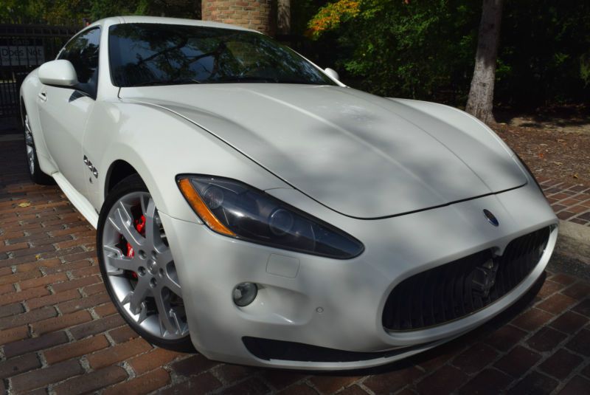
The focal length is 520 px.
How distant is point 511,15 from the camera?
11641mm

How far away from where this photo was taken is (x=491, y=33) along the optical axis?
8.45m

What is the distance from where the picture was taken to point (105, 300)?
2.80 metres

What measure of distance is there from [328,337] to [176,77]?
1905mm

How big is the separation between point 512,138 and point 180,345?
6.73m

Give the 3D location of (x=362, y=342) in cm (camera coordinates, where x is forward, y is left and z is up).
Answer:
(180, -23, -50)

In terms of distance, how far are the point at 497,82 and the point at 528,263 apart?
11425 millimetres

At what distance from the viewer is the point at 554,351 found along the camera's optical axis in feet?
7.82

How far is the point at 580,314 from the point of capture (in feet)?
8.90

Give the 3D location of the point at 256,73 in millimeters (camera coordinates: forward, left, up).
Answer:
(3396, 252, 808)

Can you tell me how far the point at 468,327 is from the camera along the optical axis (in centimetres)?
200

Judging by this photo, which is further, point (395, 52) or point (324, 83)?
point (395, 52)

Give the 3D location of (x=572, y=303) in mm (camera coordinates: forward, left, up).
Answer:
(2842, -1515, -575)

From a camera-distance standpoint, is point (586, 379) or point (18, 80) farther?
point (18, 80)

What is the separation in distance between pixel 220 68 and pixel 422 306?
6.74 ft

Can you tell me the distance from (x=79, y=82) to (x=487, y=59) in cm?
715

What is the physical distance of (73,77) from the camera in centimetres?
303

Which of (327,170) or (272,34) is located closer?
(327,170)

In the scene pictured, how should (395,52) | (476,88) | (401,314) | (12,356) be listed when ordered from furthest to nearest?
(395,52) > (476,88) > (12,356) > (401,314)

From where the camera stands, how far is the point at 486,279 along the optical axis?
2.03 meters

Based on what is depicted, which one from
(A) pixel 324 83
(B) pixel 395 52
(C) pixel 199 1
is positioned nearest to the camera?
(A) pixel 324 83

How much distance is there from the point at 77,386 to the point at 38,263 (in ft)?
4.63

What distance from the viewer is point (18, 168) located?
18.7 ft
